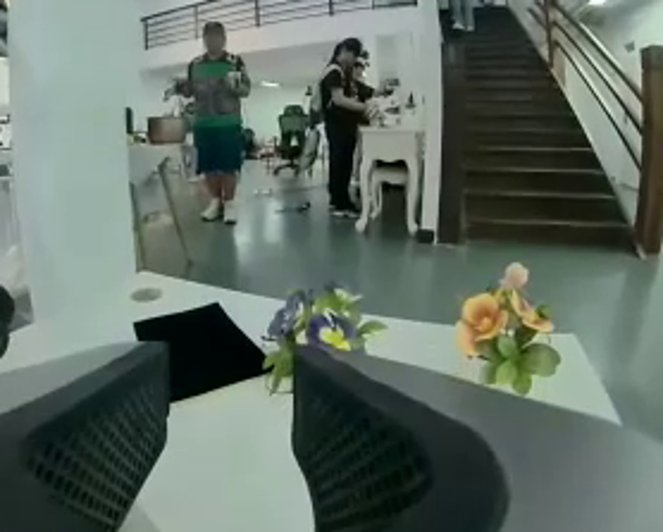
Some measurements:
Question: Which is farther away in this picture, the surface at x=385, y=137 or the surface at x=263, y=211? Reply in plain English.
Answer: The surface at x=263, y=211, it's more distant.

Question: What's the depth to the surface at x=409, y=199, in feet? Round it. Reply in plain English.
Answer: Maybe 9 ft.

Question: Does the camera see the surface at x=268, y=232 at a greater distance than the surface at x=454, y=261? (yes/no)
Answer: yes

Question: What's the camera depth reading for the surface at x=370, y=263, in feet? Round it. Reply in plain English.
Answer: Roughly 7 ft from the viewpoint.

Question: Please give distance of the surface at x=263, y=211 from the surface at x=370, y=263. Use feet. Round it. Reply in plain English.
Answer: Roughly 5 ft in a straight line.

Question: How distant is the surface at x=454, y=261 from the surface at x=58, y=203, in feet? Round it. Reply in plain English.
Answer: Roughly 7 ft in a straight line.

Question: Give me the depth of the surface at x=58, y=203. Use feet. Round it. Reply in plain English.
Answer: I'd estimate 2 ft.

